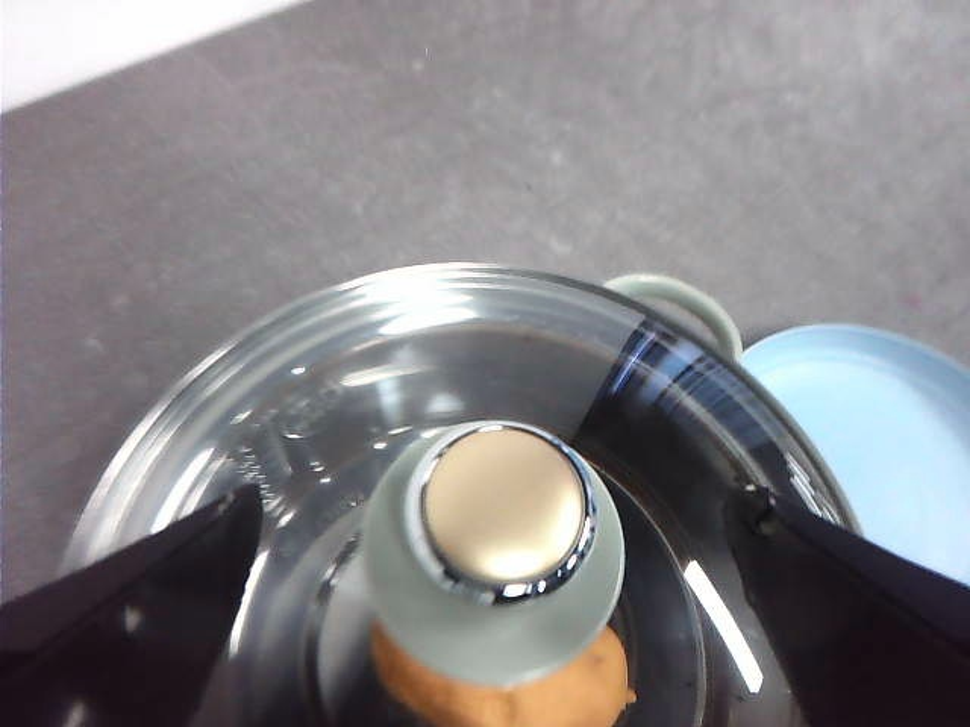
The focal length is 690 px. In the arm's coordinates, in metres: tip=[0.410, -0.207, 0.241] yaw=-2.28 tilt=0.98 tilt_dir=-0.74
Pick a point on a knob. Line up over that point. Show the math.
Knob: pixel (499, 547)
Spot straight below the gripper: (489, 563)
Offset right in the picture ≈ 0.002 m
Offset up in the picture ≈ 0.003 m
Picture right, in the arm's axes = (cos(yaw), sin(yaw)) = (cos(-2.28), sin(-2.28)) = (-0.651, -0.759)
Picture up, in the arm's axes = (-sin(yaw), cos(yaw)) = (0.759, -0.651)
Move = offset right × picture right + offset up × picture up = 0.002 × (-0.651, -0.759) + 0.003 × (0.759, -0.651) = (0.001, -0.003) m
New position = tip + move = (0.410, -0.207) + (0.001, -0.003) = (0.411, -0.210) m
Length of the move = √(0.001² + (-0.003)²) = 0.003 m
Lined up before the move (within 0.02 m)? 0.003 < 0.02, so yes
